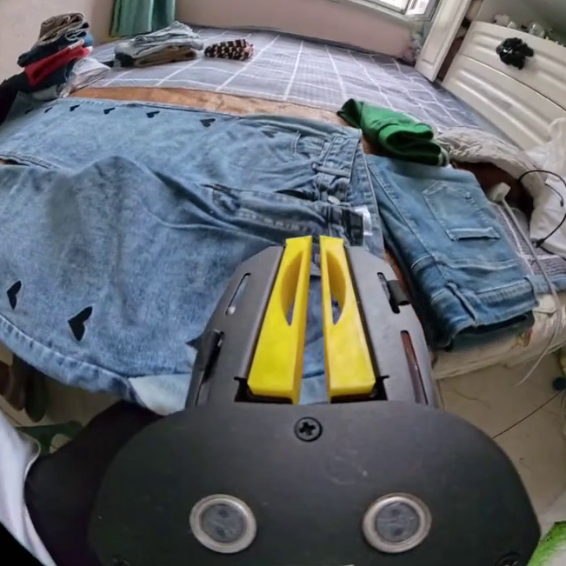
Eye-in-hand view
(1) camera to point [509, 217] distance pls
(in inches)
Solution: The depth is 20.1 inches.
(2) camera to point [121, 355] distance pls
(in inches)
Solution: The depth is 9.0 inches.
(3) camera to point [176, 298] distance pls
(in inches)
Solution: The depth is 11.7 inches.
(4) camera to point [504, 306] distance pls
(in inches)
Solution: The depth is 12.9 inches.
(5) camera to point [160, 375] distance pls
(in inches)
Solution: The depth is 8.9 inches.
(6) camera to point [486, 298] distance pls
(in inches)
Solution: The depth is 13.0 inches.
